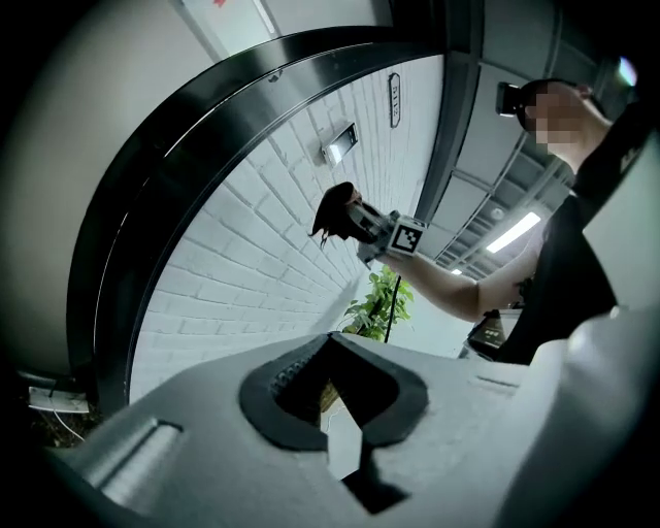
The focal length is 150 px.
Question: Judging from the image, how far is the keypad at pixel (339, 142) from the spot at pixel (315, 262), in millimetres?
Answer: ~470 mm

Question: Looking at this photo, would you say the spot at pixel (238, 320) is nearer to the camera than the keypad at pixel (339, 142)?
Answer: No

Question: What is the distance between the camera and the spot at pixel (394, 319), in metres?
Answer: ~1.362 m

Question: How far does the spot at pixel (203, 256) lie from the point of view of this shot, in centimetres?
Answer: ~27.7 cm

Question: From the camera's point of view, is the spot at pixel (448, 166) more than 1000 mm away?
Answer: Yes

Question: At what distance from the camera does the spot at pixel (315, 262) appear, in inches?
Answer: ~27.0 in

